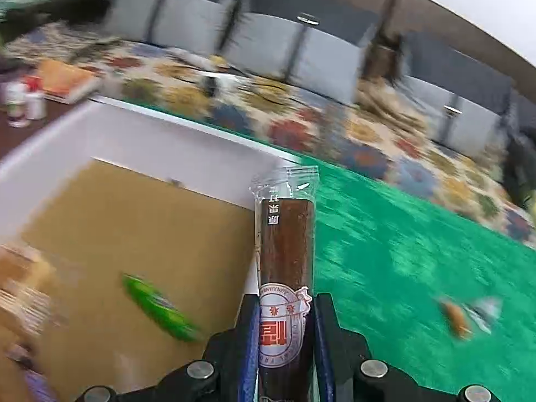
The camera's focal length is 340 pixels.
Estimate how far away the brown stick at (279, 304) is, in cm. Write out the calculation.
Physical span ≈ 1.7 cm
Endpoints: (259, 304), (311, 305)
Apparent span = √((311 − 259)² + (305 − 304)²) = 52 px
Distance = focal length × physical span / apparent span = 340 × 1.7 / 52 = 11.1 cm
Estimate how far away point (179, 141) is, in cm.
44.6
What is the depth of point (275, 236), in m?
0.116
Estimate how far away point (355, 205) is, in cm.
61.5
